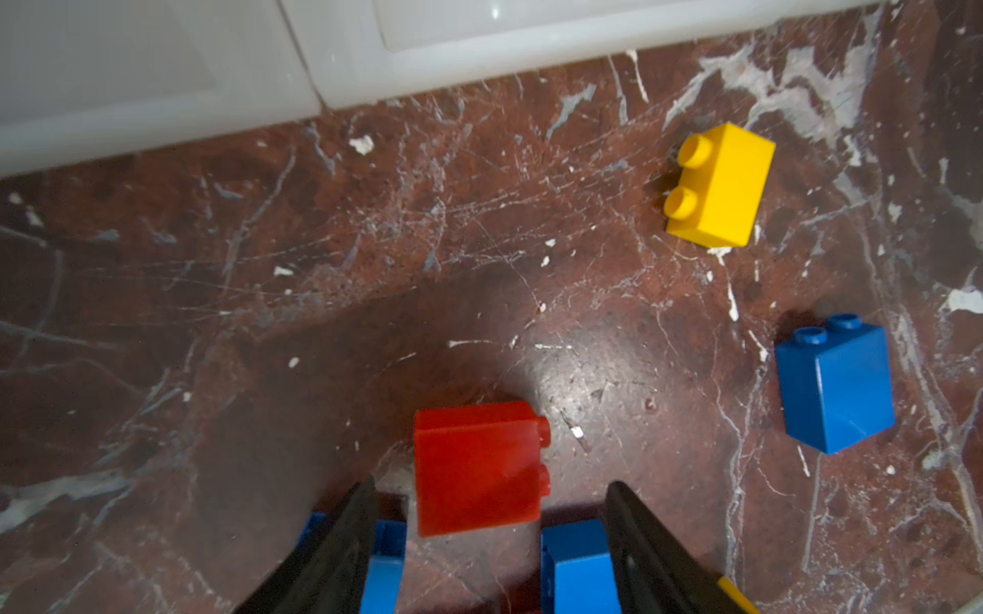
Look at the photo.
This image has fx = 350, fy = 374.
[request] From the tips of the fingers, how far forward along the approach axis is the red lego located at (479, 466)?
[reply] 12mm
